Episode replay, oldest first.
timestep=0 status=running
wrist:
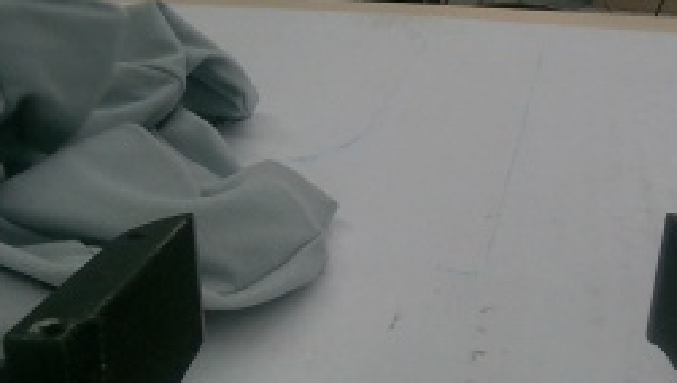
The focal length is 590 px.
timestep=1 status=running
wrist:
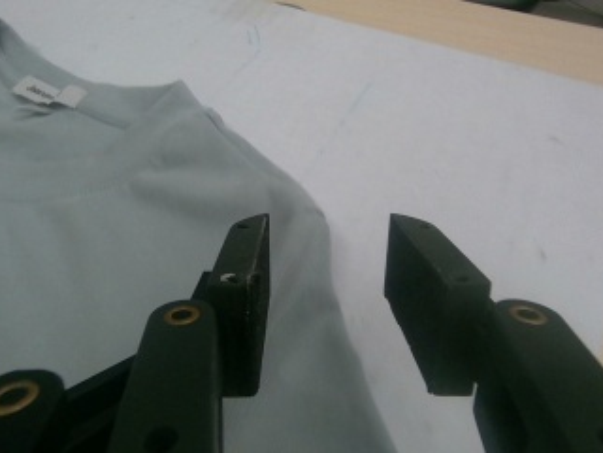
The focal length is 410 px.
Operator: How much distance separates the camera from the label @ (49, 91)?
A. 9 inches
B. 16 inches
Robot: A
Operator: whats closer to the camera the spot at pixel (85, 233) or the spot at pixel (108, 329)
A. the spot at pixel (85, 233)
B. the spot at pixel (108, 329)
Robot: B
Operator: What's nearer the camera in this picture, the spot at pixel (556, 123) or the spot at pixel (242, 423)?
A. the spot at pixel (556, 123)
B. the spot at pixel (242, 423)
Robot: B
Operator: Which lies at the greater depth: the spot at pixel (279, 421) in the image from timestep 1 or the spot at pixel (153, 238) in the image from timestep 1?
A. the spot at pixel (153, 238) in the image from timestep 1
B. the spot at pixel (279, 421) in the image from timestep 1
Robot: A
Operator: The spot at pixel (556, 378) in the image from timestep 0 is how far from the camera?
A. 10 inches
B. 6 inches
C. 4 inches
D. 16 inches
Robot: B
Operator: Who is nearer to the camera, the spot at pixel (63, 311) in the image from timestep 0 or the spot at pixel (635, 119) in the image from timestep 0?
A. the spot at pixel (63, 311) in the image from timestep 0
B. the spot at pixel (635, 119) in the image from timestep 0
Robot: A
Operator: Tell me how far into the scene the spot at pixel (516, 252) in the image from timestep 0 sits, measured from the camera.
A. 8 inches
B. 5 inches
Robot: A
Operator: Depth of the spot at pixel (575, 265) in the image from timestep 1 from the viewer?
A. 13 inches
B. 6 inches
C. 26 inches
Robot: B
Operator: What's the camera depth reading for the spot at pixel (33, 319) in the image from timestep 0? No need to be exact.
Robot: 3 inches
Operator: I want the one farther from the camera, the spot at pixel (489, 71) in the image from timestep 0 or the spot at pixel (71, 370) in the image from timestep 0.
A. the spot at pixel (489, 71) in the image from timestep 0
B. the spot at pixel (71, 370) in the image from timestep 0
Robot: A
